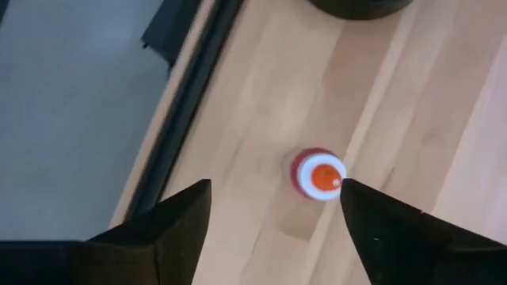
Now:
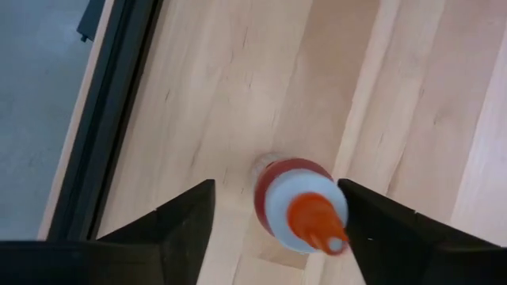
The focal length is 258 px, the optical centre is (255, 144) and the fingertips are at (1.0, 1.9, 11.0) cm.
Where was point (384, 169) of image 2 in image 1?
[381, 172]
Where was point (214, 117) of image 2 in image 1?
[255, 122]
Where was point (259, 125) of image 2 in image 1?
[288, 131]
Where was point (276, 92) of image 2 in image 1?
[301, 109]
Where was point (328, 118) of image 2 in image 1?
[340, 131]
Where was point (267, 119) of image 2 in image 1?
[293, 128]
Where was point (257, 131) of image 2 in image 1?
[286, 134]
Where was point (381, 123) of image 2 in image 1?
[380, 139]
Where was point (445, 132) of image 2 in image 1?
[430, 151]
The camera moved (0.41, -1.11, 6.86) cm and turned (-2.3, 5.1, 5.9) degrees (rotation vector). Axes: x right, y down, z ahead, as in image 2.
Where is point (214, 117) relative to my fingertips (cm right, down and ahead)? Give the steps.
In image 1: (255, 122)
Lens distortion: small
With the camera's turn undone = (255, 122) rotated by (2.3, -5.1, -5.9) degrees = (229, 113)
Disparity in x = 229 - 214 = 15 px
Pixels from centre = 229 - 255 = -26 px
Depth = (focal length × move right - pixels from centre × move ahead) / disparity = (258 × 0.41 - (-26) × 6.86) / 15 = (105.78 - (-178.36)) / 15 = 284.14 / 15 = 18.9 cm
Right of the camera = (x - centre x) × depth / focal length = (214 - 255) × 18.9 / 258 = -3.0 cm
Down from the camera = (y - centre y) × depth / focal length = (117 - 144) × 18.9 / 258 = -2.0 cm
From the fingertips = (right, down, depth) - fingertips = (-3.0, -2.0, 18.9) - (1.0, 1.9, 11.0) = (-4.0, -3.9, 7.9) cm
Is that point where the fingertips would close? no
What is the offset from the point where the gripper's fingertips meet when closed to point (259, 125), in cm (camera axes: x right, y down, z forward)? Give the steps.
In image 1: (288, 131)
Lens distortion: small
With the camera's turn undone = (288, 131) rotated by (2.3, -5.1, -5.9) degrees = (263, 119)
Disparity in y = 119 - 125 = -6 px, too small to triangulate
Depth by eye ≈ 18.2 cm
Right of the camera = (x - centre x) × depth / focal length = (259 - 255) × 18.2 / 258 = 0.3 cm
Down from the camera = (y - centre y) × depth / focal length = (125 - 144) × 18.2 / 258 = -1.3 cm
From the fingertips = (right, down, depth) - fingertips = (0.3, -1.3, 18.2) - (1.0, 1.9, 11.0) = (-0.7, -3.2, 7.2) cm
Is that point where the fingertips would close? no
